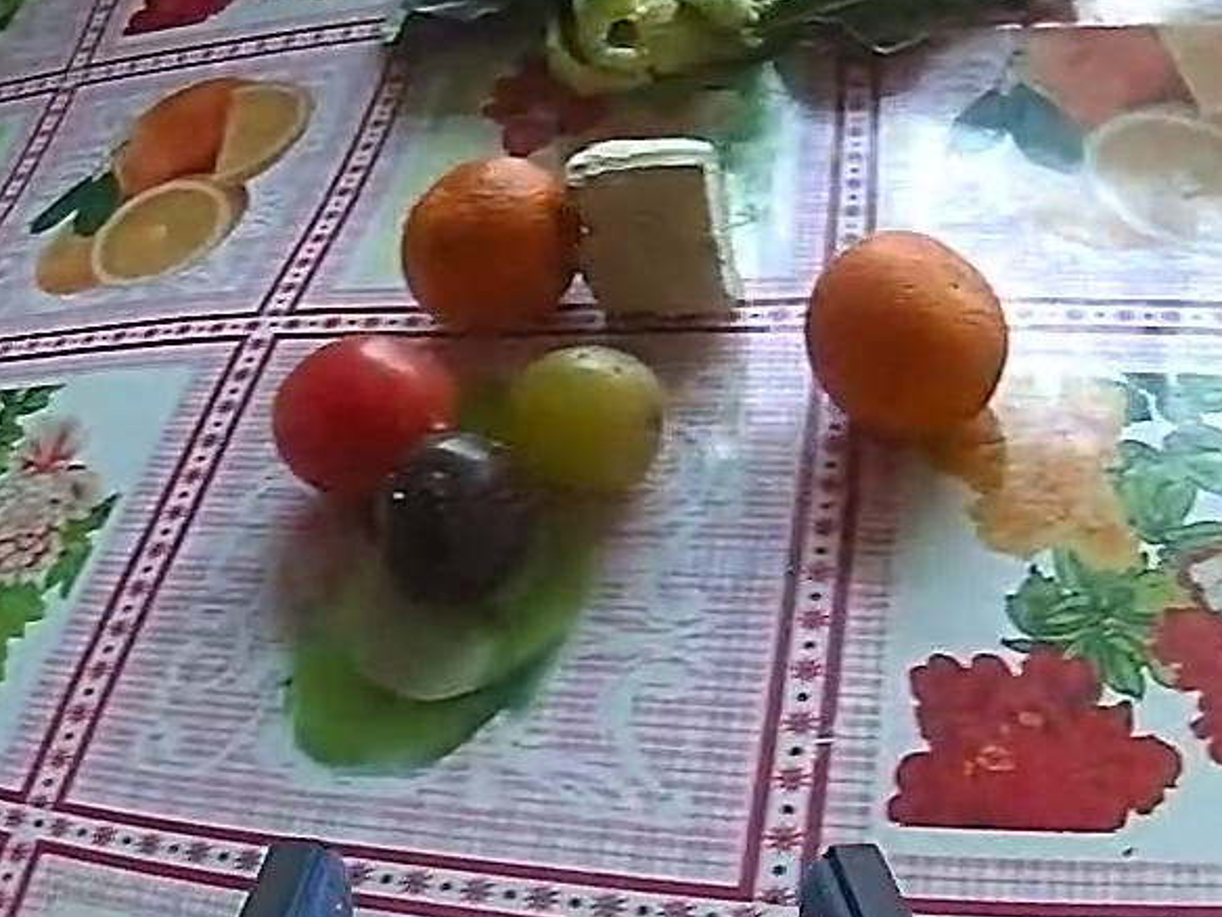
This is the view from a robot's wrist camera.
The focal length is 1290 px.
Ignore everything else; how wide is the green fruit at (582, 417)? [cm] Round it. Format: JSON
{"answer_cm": 3}

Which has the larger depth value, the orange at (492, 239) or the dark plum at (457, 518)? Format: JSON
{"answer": "orange"}

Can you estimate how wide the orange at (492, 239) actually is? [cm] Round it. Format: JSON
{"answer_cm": 4}

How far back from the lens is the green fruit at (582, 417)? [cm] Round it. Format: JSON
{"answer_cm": 21}

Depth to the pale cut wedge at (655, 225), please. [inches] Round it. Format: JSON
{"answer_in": 9}

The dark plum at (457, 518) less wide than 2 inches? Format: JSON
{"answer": true}

